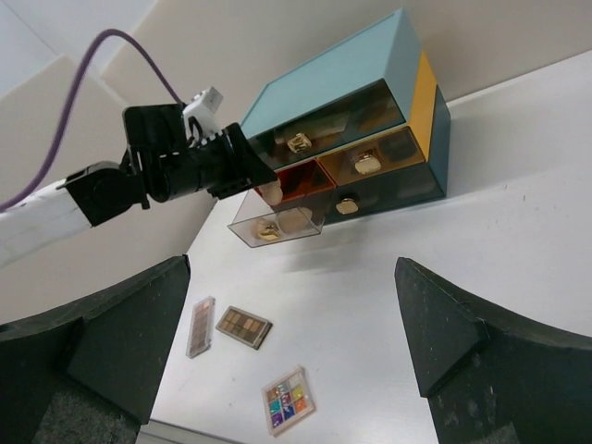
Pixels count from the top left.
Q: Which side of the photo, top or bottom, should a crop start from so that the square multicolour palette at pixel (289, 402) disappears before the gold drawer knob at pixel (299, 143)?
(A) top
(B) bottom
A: (B)
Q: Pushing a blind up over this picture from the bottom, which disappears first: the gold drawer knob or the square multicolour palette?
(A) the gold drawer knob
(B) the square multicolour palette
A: (B)
